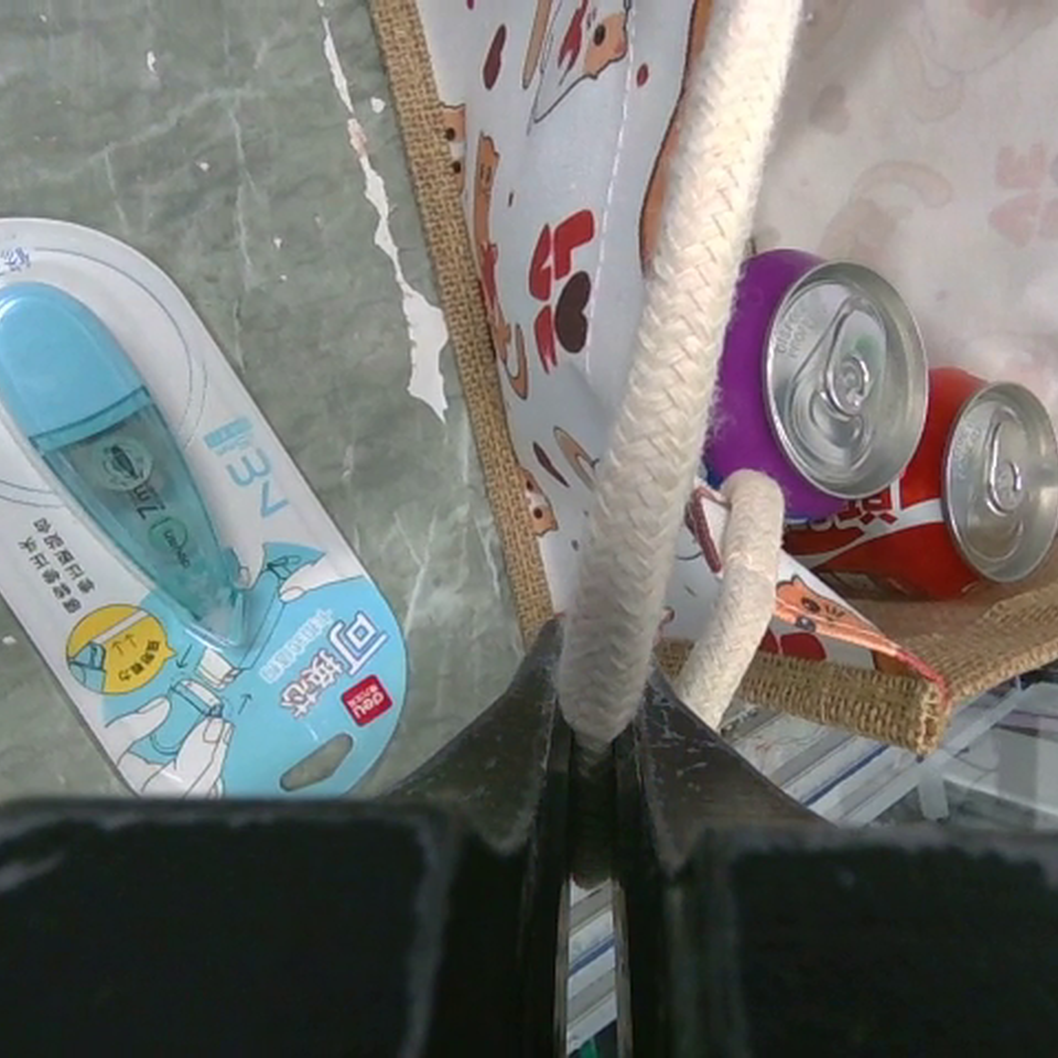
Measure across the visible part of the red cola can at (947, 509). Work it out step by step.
Real size ≈ 6.8 cm
Opposite edges: (879, 585), (1041, 405)
Size in pixels = sqrt((1041 - 879)^2 + (585 - 405)^2) = 242 px
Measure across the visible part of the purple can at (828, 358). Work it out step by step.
Real size ≈ 5.8 cm
Opposite edges: (800, 518), (845, 266)
Size in pixels = sqrt((845 - 800)^2 + (518 - 266)^2) = 256 px
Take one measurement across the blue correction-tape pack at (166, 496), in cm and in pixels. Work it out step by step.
Real size ≈ 7.4 cm
Opposite edges: (9, 601), (270, 428)
Size in pixels = sqrt((270 - 9)^2 + (601 - 428)^2) = 313 px
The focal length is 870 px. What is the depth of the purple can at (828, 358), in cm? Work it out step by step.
Depth = focal length * real size / size in pixels = 870 * 5.8 / 256 = 19.7 cm
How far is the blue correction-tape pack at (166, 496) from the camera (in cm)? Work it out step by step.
Depth = focal length * real size / size in pixels = 870 * 7.4 / 313 = 20.6 cm
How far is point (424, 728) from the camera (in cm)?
26.3
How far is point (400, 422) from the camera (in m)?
0.255
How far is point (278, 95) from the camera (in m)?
0.233
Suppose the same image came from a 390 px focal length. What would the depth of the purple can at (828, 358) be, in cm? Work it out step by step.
Depth = focal length * real size / size in pixels = 390 * 5.8 / 256 = 8.8 cm
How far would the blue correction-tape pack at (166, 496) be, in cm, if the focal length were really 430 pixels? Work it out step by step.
Depth = focal length * real size / size in pixels = 430 * 7.4 / 313 = 10.2 cm
